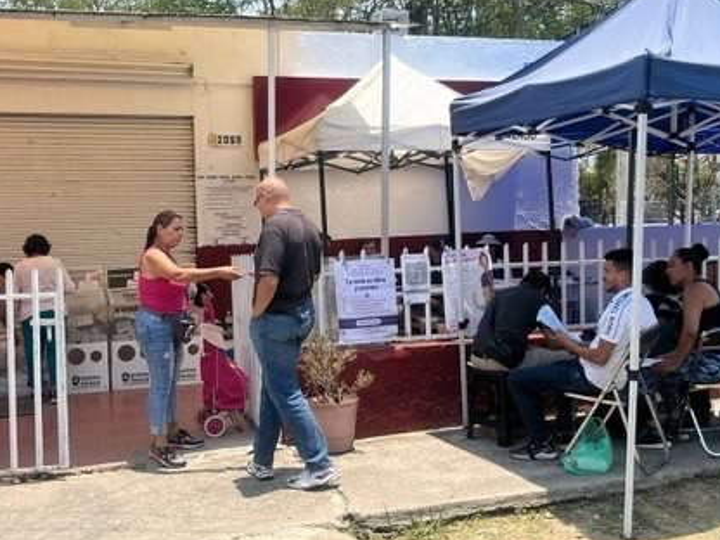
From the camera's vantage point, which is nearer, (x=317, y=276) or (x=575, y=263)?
(x=317, y=276)

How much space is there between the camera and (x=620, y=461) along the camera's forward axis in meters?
5.79

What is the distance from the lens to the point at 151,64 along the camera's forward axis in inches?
359

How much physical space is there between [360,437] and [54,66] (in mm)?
4911

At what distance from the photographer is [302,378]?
6088 mm

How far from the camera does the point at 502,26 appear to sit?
82.4ft

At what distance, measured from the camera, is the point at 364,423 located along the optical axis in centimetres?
649

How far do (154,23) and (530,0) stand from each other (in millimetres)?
20940

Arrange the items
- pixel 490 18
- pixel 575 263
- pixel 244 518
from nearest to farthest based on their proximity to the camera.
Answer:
pixel 244 518 < pixel 575 263 < pixel 490 18

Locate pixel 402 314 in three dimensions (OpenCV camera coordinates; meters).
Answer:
(0.31, 0.32, 6.84)

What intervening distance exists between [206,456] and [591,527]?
8.21 ft

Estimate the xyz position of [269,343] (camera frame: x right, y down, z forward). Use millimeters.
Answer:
(-528, 425, 5340)

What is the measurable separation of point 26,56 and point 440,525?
6248 mm

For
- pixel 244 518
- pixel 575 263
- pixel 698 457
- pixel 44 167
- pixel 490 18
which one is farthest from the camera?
pixel 490 18

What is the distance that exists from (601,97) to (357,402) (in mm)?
2510

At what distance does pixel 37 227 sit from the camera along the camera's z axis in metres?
9.00

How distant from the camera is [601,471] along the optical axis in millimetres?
5530

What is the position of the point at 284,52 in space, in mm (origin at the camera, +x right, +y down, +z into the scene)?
(-794, -2291, 9617)

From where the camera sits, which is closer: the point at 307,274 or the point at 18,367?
the point at 307,274

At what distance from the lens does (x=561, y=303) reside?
7386 mm

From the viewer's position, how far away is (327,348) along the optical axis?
6047 mm

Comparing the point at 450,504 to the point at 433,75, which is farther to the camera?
the point at 433,75

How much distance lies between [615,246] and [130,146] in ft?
16.1
